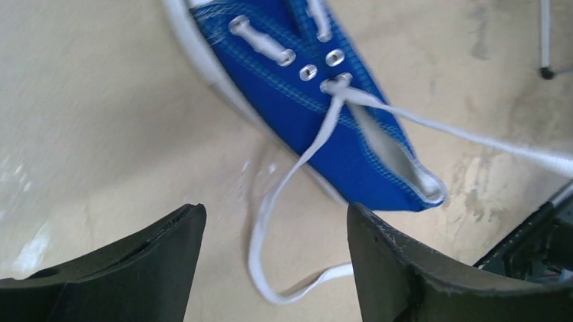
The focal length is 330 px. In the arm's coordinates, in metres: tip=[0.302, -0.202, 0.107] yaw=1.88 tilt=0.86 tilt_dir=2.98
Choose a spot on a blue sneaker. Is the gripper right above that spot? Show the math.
Blue sneaker: at (266, 44)
Where the gripper would land: (215, 179)
Offset right in the picture ≈ 0.019 m
Offset up in the picture ≈ 0.085 m
Picture right, in the arm's axes = (cos(yaw), sin(yaw)) = (cos(1.88), sin(1.88)) = (-0.304, 0.953)
Picture up, in the arm's axes = (-sin(yaw), cos(yaw)) = (-0.953, -0.304)
Move = offset right × picture right + offset up × picture up = 0.019 × (-0.304, 0.953) + 0.085 × (-0.953, -0.304) = (-0.087, -0.008) m
New position = tip + move = (0.302, -0.202) + (-0.087, -0.008) = (0.215, -0.210) m
Length of the move = √((-0.087)² + (-0.008)²) = 0.087 m
Lined up (within 0.02 m)? 0.087 ≥ 0.02, so no
